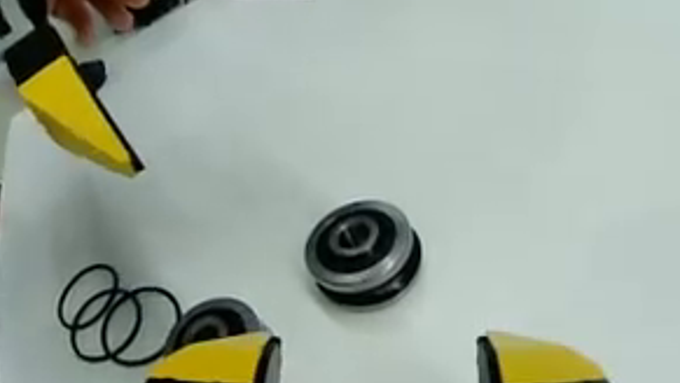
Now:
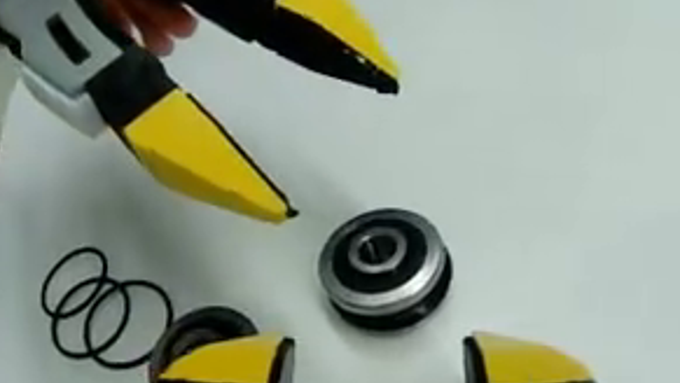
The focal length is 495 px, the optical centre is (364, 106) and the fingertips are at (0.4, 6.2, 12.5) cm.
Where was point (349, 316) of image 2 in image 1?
[331, 294]
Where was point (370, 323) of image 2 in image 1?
[350, 299]
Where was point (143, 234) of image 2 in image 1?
[147, 244]
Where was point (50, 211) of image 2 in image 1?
[58, 231]
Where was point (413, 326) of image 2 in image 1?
[390, 300]
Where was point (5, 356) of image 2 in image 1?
[29, 366]
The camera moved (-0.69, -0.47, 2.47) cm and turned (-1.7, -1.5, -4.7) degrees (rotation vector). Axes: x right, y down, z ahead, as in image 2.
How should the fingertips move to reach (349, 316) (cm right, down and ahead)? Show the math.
Same point in image 1: (331, 294)
Lens distortion: too large to triangulate
Estimated depth: about 14.8 cm
Right of the camera: about -0.5 cm
Down from the camera: about 6.7 cm
Offset = (right, down, depth) - fingertips = (-0.5, 6.7, 14.8) - (0.4, 6.2, 12.5) = (-0.9, 0.5, 2.3) cm
Would the fingertips close on that exact spot? no
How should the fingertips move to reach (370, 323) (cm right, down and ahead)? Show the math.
Same point in image 1: (350, 299)
Lens distortion: too large to triangulate
Estimated depth: about 14.6 cm
Right of the camera: about 0.2 cm
Down from the camera: about 6.9 cm
Offset = (right, down, depth) - fingertips = (0.2, 6.9, 14.6) - (0.4, 6.2, 12.5) = (-0.2, 0.7, 2.1) cm
Would the fingertips close on that exact spot? no
